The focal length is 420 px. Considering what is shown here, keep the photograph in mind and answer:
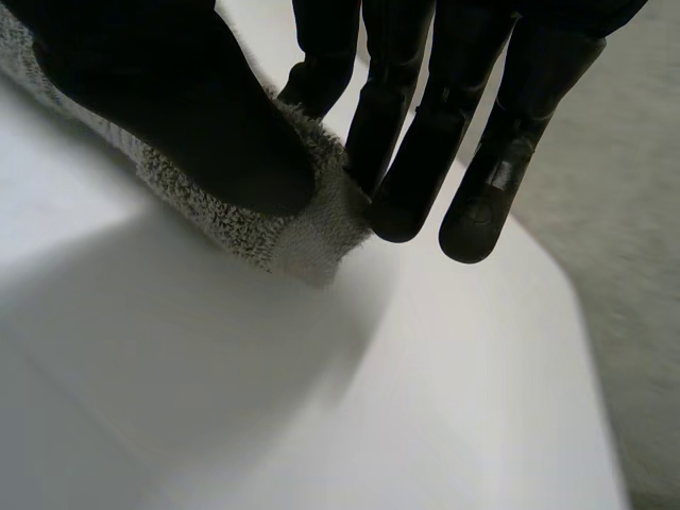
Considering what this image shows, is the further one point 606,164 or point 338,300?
point 606,164

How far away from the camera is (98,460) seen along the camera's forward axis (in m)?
0.102

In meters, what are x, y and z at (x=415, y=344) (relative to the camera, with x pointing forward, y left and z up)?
(0.213, -0.041, -0.047)

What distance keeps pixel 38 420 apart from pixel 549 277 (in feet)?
1.655

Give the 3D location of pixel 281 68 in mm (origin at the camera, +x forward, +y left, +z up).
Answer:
(366, 48, 161)

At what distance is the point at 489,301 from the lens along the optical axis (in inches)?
12.01

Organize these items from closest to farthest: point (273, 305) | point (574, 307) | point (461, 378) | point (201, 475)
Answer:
point (201, 475)
point (273, 305)
point (461, 378)
point (574, 307)

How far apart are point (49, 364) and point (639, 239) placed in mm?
623

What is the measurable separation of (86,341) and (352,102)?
14.08 inches

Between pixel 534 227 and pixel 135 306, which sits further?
pixel 534 227

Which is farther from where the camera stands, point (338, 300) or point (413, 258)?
point (413, 258)

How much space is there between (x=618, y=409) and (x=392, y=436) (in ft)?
2.035

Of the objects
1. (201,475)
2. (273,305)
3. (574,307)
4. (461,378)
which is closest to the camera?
(201,475)

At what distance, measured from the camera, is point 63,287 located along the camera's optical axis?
118mm

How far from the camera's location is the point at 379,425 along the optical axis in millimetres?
170

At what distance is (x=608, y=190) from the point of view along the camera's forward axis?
1.702 feet

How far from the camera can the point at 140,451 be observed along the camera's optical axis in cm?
10.9

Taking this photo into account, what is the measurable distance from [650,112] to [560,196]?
13.0 cm

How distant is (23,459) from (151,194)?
0.302 feet

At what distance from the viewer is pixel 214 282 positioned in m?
0.152

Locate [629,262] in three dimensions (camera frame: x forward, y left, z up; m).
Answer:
(0.540, -0.382, -0.015)

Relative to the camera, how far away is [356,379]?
174mm

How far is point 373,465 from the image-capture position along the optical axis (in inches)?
6.19
